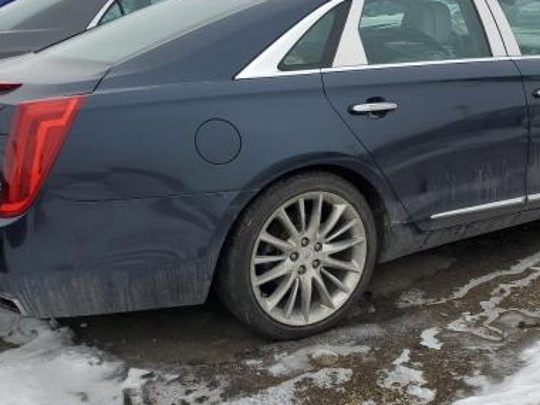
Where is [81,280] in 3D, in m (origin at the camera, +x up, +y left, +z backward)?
(-0.28, 0.68, -2.89)

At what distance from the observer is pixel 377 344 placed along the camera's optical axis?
3212 millimetres

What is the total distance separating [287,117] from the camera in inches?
119

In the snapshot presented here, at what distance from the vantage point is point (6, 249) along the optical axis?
111 inches

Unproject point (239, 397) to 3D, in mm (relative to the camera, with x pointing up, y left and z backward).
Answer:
(-705, 107, -2859)

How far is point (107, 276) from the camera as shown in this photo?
2.91 meters

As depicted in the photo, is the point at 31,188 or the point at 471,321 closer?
the point at 31,188

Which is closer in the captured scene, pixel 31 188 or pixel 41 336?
pixel 31 188

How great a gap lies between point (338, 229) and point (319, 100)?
559 mm

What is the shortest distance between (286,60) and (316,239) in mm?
746

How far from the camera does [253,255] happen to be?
3056 millimetres

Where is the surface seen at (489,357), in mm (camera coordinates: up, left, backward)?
(-617, -872, -3032)

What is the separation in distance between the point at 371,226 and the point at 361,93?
575mm

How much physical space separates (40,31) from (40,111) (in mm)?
3289

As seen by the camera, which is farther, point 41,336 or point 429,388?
point 41,336

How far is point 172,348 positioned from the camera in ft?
10.7

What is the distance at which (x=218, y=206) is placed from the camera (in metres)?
2.93

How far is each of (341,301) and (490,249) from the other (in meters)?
1.30

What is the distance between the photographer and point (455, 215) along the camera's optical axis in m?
3.56

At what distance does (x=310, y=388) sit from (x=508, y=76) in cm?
180

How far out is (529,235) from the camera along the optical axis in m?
4.44
